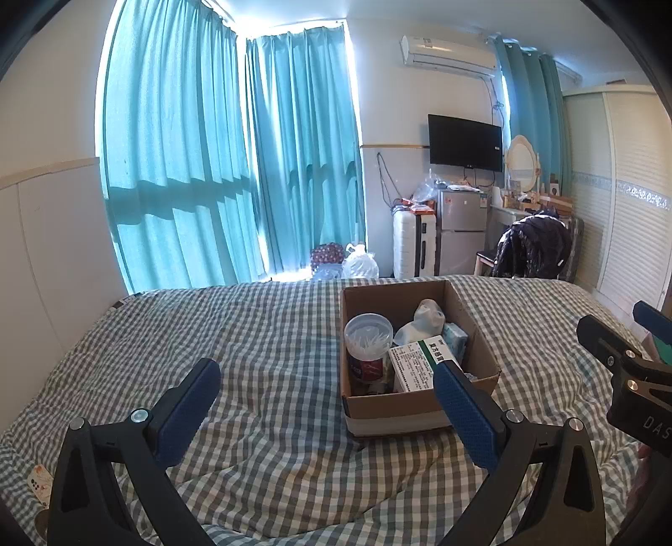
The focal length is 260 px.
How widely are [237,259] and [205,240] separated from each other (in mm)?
435

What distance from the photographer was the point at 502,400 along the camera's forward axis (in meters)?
0.289

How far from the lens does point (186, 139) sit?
3.418 ft

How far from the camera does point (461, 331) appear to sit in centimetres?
33.9

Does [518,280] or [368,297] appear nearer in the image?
[368,297]

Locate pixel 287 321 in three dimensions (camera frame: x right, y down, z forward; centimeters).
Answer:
(-7.9, 7.0, 53.0)

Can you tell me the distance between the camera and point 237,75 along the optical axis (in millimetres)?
1528

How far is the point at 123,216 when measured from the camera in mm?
736

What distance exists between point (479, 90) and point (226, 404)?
107.08 inches

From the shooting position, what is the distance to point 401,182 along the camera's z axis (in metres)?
1.975

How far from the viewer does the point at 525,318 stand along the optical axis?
0.441 meters

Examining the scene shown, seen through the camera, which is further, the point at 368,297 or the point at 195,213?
the point at 195,213

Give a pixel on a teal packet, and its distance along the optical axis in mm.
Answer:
[455, 340], 331 mm

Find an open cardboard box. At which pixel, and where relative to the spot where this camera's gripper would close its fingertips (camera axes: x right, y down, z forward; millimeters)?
(398,415), offset (83, 110, 130)

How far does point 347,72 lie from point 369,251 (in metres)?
1.670

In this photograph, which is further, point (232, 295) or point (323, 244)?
point (323, 244)

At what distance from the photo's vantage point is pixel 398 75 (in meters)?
1.563

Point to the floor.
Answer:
(386, 275)

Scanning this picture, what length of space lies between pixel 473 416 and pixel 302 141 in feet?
7.658

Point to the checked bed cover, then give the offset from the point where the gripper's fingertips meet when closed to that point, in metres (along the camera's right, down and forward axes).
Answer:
(260, 336), offset (-0.134, 0.064, 0.381)

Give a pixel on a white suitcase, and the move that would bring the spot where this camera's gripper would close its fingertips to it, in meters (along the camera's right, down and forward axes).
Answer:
(414, 242), offset (0.632, -0.357, 1.635)

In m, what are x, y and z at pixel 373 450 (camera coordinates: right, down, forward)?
(0.061, 0.210, 0.283)

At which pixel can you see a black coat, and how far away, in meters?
(531,247), 1.002 meters
